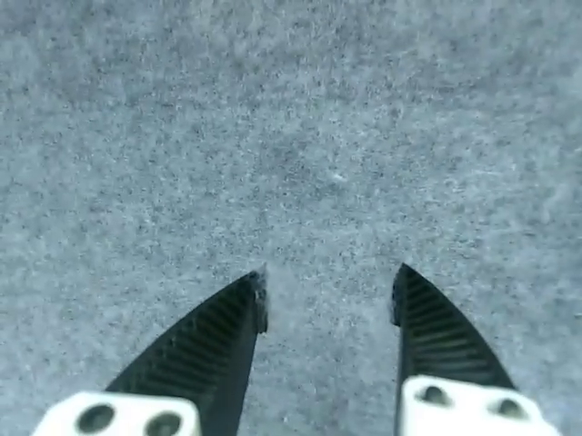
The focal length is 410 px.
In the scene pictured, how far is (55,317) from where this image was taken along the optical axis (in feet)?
0.69

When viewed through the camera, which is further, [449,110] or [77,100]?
[77,100]

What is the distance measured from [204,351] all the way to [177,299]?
3.91 inches

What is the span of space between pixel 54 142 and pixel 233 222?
0.300ft

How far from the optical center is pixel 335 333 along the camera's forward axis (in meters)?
0.17

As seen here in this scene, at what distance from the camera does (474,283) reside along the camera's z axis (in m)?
0.15

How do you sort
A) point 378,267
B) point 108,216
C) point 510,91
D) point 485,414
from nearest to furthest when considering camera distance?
point 485,414, point 510,91, point 378,267, point 108,216

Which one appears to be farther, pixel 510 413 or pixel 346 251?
pixel 346 251

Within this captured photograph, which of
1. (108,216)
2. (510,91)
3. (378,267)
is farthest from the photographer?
(108,216)

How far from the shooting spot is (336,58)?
0.15 meters

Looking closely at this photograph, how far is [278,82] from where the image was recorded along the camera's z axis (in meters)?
0.16

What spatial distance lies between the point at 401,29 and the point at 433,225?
2.76 inches

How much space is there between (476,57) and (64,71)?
0.17 metres

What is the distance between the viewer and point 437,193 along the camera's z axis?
150 millimetres

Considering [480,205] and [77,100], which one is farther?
[77,100]

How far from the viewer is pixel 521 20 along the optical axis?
5.22 inches

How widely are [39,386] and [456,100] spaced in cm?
24.6

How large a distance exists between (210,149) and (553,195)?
0.418 ft

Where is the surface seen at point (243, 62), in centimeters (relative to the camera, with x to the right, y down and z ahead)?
(-1.8, -6.0, 15.8)

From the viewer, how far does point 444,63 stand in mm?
141

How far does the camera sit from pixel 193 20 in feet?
0.52

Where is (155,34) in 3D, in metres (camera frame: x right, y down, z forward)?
(-0.054, -0.073, 0.165)

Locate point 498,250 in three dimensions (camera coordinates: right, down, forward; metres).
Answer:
(0.075, 0.012, 0.149)
